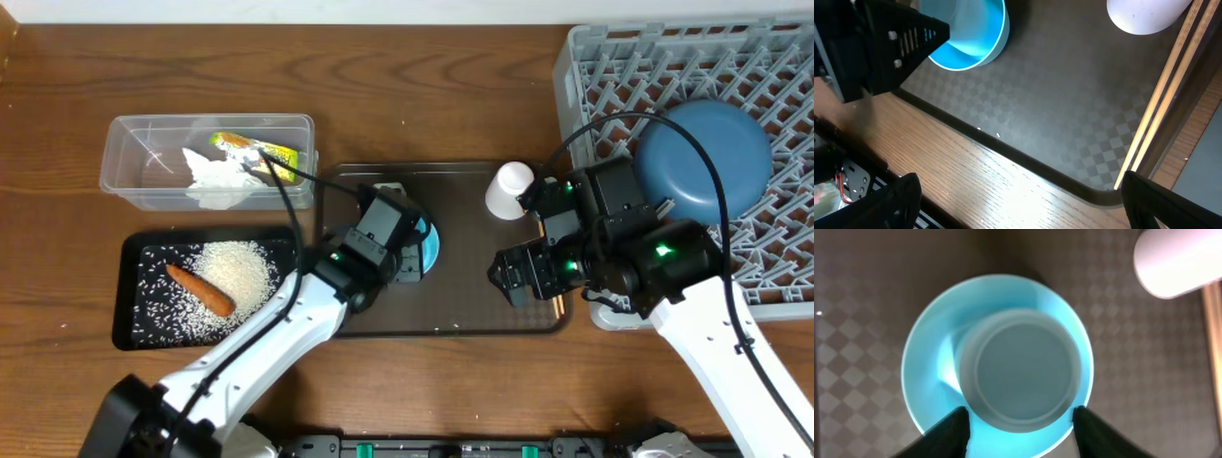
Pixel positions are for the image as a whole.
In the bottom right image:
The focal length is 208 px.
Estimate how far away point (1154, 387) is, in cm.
20.7
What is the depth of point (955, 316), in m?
0.139
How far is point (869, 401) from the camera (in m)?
0.153
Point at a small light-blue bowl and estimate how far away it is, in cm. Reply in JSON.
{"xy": [926, 369], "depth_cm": 13.3}
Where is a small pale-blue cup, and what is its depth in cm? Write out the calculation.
Location: (1021, 372)
Edges: (1016, 309), (1022, 432)
Size in pixels = √((1022 - 1016)² + (432 - 309)²) = 123 px
True size ≈ 4.7 cm
Depth = focal length · true size / size in pixels = 208 · 4.7 / 123 = 7.9 cm
